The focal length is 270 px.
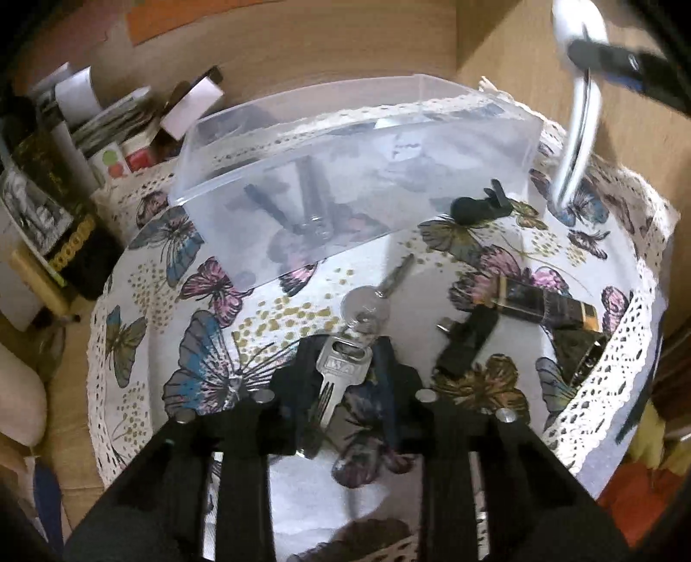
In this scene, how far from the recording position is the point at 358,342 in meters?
0.12

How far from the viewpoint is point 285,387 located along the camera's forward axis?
0.283ft

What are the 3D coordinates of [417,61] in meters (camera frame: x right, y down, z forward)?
(0.125, -0.376, 0.332)

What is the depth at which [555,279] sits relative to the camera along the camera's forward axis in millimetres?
137

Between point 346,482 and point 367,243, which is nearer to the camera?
point 346,482

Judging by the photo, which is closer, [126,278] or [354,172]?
[354,172]

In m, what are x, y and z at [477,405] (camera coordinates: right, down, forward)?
(0.060, 0.057, 0.100)

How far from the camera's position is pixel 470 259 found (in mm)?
153

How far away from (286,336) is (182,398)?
0.07 metres

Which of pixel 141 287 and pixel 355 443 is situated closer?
pixel 355 443

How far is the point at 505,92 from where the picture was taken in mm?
293

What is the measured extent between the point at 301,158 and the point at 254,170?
2.0 cm

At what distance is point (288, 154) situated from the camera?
9.9 centimetres

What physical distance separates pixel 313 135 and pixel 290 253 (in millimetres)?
202

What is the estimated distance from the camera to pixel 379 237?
0.545ft

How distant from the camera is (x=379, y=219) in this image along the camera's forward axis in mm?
154

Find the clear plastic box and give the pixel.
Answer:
(346, 173)

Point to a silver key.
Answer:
[341, 376]

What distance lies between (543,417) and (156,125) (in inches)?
15.02
